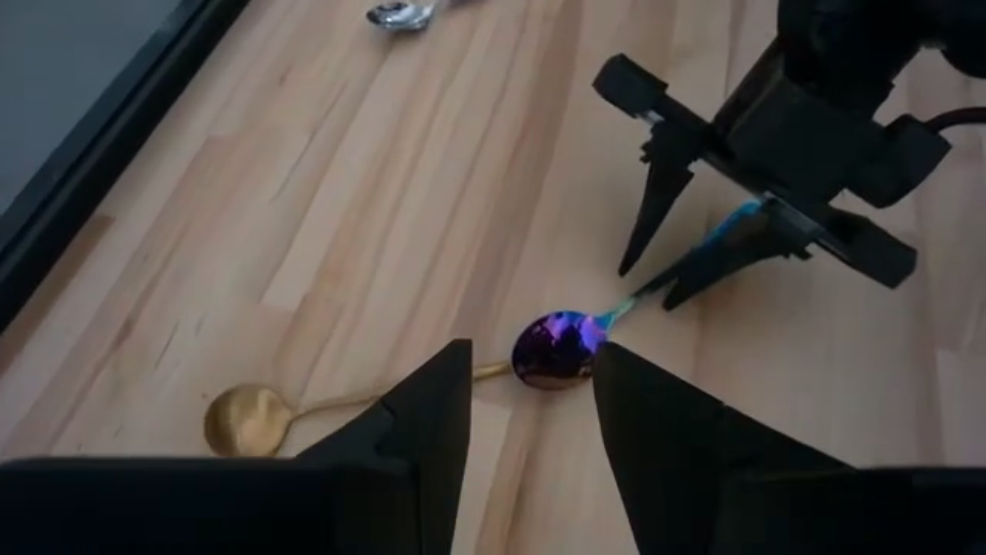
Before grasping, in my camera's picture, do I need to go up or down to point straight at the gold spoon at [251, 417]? Down, toward the gold spoon at [251, 417].
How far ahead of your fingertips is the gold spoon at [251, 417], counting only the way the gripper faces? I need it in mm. It's 121 millimeters.
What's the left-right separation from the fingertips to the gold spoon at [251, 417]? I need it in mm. Should be 137 millimeters left.
